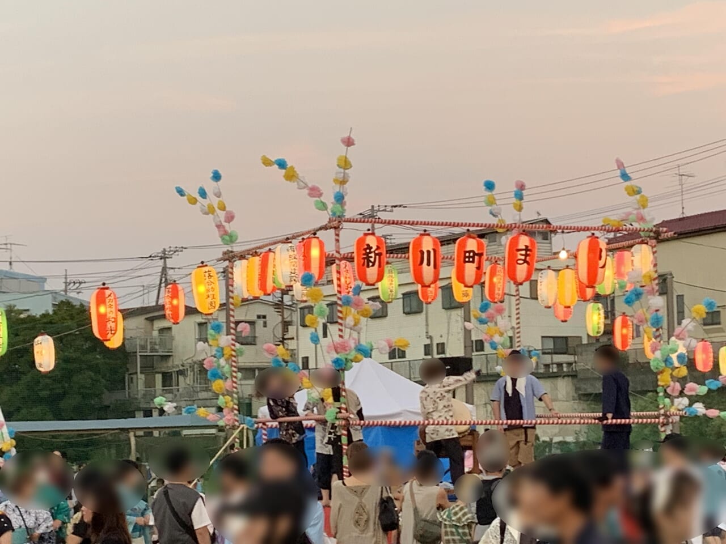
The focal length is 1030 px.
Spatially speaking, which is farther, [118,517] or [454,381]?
[454,381]

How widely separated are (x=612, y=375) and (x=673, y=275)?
70.0 feet

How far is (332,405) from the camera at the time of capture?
40.2 ft

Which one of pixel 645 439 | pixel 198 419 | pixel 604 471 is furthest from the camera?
pixel 198 419

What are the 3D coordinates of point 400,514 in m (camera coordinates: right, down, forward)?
(0.35, 2.24, 9.55)

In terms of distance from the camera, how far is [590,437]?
28.4m

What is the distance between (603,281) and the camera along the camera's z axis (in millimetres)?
17000

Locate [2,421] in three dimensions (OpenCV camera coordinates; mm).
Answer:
(-4383, 1818, 12578)

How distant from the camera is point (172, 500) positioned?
245 inches

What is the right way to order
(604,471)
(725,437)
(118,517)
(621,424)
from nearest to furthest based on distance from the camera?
(604,471), (118,517), (621,424), (725,437)

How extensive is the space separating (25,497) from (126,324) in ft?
132

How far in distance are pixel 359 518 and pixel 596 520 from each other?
5967 millimetres

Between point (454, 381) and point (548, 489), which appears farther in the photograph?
point (454, 381)

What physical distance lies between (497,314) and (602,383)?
391 centimetres

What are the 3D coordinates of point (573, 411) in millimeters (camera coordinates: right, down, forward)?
(6194, 4104, 30484)

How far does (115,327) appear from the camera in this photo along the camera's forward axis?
19.4m

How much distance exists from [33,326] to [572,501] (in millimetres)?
38404

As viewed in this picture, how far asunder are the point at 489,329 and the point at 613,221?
10.7 feet

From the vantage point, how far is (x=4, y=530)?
6555 millimetres

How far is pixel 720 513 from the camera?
327cm

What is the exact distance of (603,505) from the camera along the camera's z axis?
2678mm

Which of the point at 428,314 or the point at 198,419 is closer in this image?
the point at 198,419

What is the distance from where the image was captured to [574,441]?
28016mm
